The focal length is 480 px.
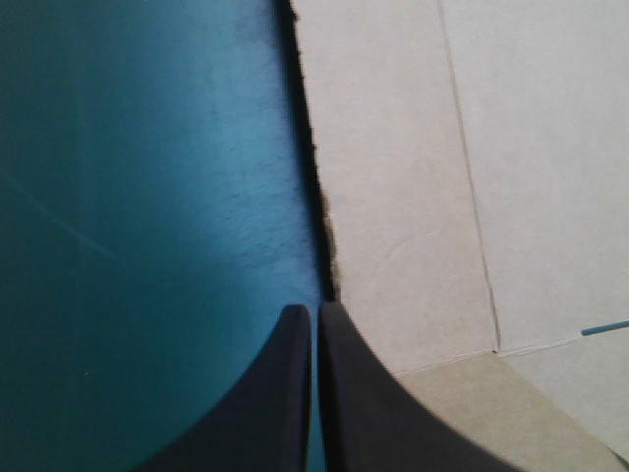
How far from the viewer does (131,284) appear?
0.804 feet

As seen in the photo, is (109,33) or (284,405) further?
(109,33)

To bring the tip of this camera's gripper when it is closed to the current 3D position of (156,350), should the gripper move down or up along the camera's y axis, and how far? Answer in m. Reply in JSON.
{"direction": "down", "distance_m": 0.039}

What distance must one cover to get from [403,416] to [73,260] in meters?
0.21

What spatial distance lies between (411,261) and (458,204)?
44 millimetres

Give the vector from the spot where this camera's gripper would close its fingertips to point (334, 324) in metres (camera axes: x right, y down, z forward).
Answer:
(0.004, -0.008, -0.018)

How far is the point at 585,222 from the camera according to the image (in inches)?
12.03

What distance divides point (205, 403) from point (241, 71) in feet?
0.57

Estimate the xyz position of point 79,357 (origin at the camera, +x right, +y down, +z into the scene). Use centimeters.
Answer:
(-11.2, 7.1, 23.8)

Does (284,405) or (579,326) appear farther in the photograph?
(579,326)

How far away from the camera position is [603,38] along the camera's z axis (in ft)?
1.03

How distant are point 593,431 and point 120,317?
0.939 ft

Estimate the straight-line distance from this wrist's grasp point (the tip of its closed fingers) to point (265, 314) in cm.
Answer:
14.4

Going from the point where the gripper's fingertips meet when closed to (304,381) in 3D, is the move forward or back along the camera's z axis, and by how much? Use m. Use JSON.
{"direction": "back", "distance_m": 0.032}

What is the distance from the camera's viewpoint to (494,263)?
0.29 meters

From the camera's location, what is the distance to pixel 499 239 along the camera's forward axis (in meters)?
0.29

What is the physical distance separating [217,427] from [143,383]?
198 mm

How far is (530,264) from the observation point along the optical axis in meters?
0.29

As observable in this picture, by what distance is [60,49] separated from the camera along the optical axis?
23.7 cm

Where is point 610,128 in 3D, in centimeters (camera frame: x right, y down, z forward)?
(19.1, -5.3, 31.3)

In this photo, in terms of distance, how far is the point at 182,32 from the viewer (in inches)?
9.96

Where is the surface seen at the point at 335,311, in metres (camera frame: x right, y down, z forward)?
(0.006, 0.023, 0.111)

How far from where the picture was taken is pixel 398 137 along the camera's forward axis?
0.911 feet

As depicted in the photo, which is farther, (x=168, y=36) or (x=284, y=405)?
(x=168, y=36)
